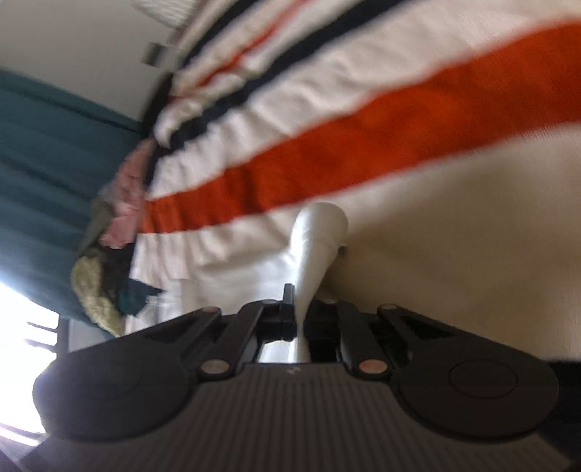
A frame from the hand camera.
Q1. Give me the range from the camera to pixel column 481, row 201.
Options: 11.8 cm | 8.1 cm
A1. 11.8 cm

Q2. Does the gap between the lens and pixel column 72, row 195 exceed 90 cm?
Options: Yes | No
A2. Yes

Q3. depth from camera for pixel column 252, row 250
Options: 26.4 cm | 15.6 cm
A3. 26.4 cm

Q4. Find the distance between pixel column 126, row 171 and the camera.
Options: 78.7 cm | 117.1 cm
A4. 117.1 cm

